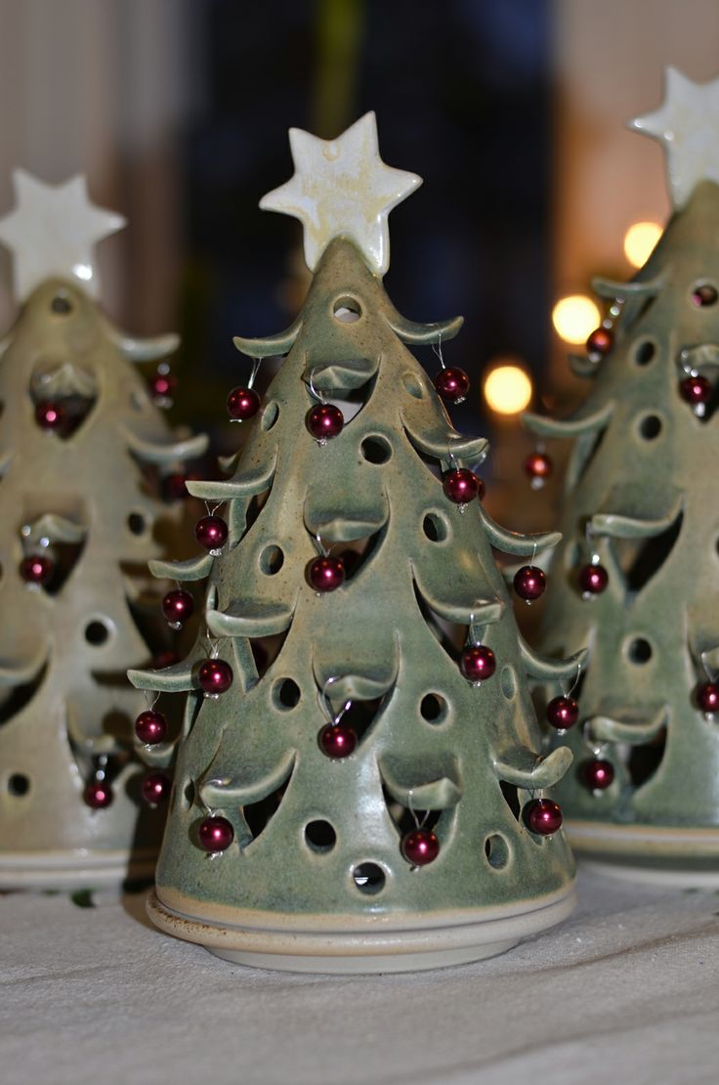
Prompt: What's the actual width across the green glazed ceramic tree at (359, 648)?
(A) 54 mm (B) 106 mm
Response: B

Prompt: Which object is physically larger, the green glazed ceramic tree at (359, 648) or the round base foot at (368, 938)?
(A) the round base foot (B) the green glazed ceramic tree
Response: B

Prompt: How much is the width of the white ceramic star topper at (342, 191)?
(A) 26 mm (B) 40 mm
Response: B

